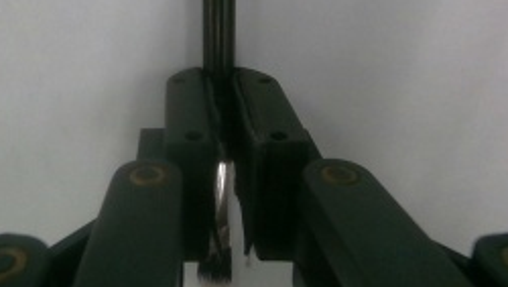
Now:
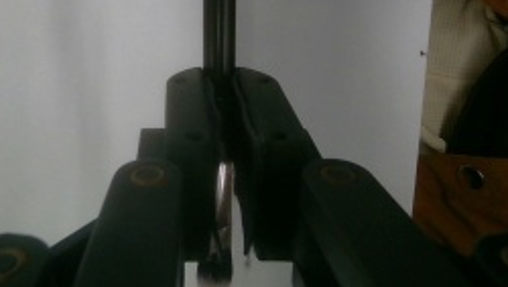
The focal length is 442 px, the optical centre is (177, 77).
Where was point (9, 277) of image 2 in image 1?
on the gripper
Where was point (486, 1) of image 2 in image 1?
out of view
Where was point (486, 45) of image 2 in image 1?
out of view
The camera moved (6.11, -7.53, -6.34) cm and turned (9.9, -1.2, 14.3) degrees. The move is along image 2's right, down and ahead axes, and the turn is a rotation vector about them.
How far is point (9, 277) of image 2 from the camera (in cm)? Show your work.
In image 1: it moves with the camera, so can't triangulate
Estimated depth ≈ 5.3 cm
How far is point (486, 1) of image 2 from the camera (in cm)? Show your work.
In image 1: out of view, so can't triangulate
Estimated depth ≈ 21.8 cm
